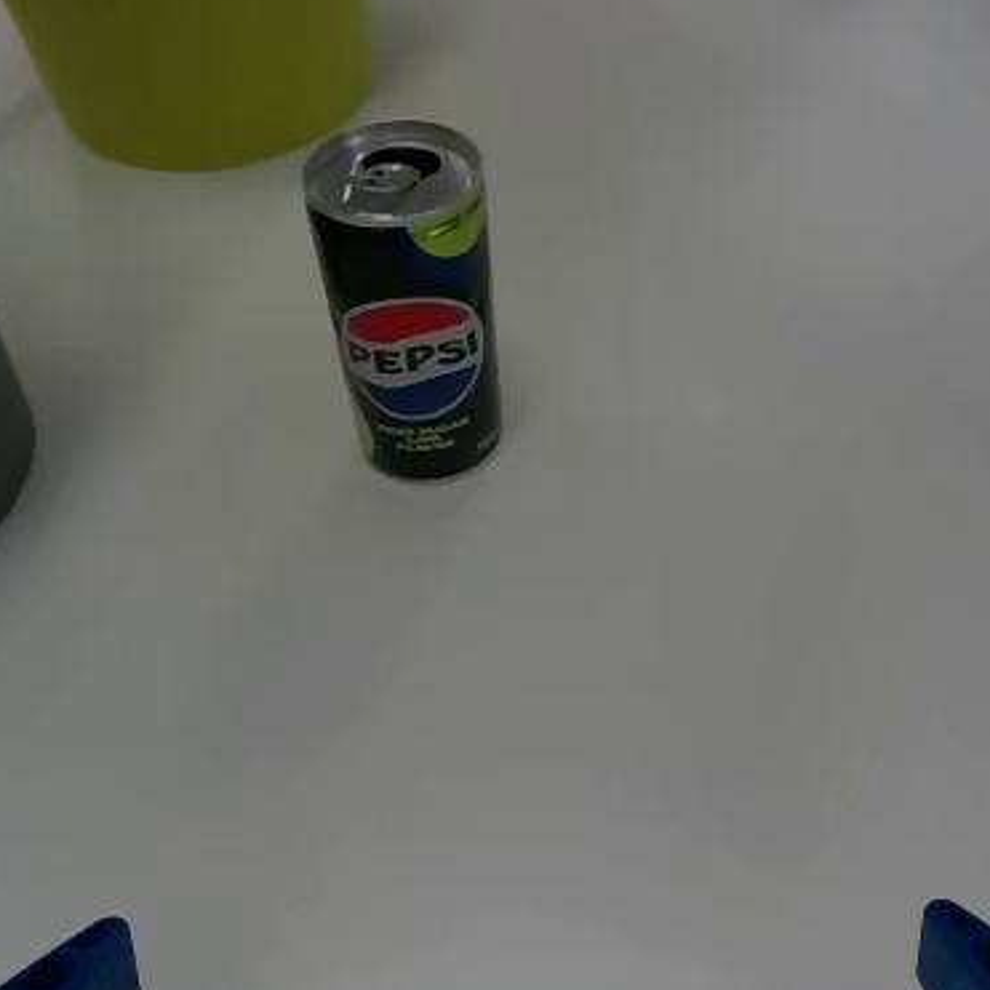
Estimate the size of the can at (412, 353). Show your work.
Real size ~ 11.2 cm
Edge pixels: (387, 121), (427, 479)
Size in the image = sqrt((427 - 387)**2 + (479 - 121)**2) = 360 px
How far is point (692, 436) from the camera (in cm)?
37.8
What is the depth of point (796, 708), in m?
0.314
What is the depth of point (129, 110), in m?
0.464
